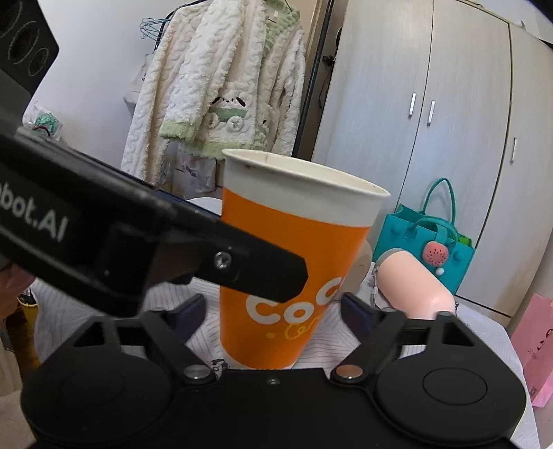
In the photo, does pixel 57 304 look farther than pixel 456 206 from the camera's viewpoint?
No

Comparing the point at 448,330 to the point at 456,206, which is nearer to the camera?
the point at 448,330

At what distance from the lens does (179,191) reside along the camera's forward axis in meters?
1.436

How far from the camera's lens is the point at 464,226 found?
0.732 m

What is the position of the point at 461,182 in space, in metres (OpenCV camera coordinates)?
(0.660, -0.201, 0.704)

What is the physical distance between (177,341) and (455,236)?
73.5 centimetres

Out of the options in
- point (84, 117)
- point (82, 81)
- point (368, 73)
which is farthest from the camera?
point (84, 117)

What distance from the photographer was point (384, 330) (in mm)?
75

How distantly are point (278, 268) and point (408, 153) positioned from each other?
894 millimetres

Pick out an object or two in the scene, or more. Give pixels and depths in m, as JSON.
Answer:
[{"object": "pink cup", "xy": [413, 287], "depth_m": 0.245}]

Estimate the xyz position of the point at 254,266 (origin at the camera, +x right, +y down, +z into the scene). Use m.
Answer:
(-0.005, 0.008, 0.074)

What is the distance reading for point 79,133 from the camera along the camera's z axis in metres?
0.967

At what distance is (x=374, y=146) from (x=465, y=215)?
417 millimetres

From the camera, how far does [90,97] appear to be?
0.920 metres

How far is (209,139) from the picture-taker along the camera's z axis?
0.700 meters

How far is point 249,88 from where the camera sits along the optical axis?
0.663 meters

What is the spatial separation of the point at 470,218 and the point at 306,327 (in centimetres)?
90.5

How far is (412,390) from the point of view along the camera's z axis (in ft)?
0.149
